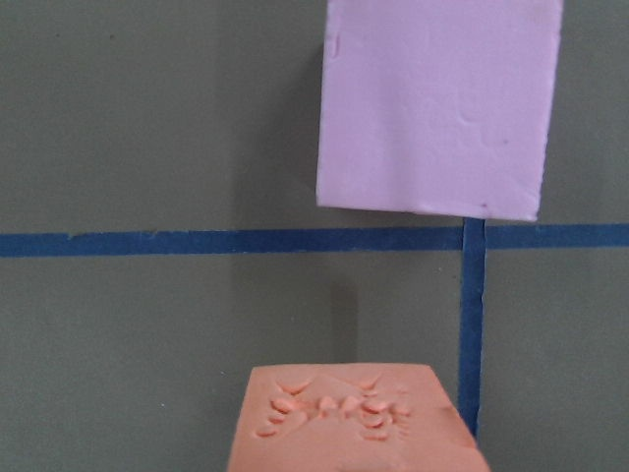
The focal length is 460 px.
Question: What depth does the camera see the spot at pixel [247, 150] at?
Answer: Roughly 18.2 centimetres

Question: Is the matte orange foam cube at pixel [354, 418] more than 7 centimetres from where the picture was taken?
Answer: Yes

Question: Of the spot at pixel [375, 188] and the spot at pixel [480, 270], is the latter farther from the camera?
Answer: Yes

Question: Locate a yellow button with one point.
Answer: I don't see any yellow button in this image.

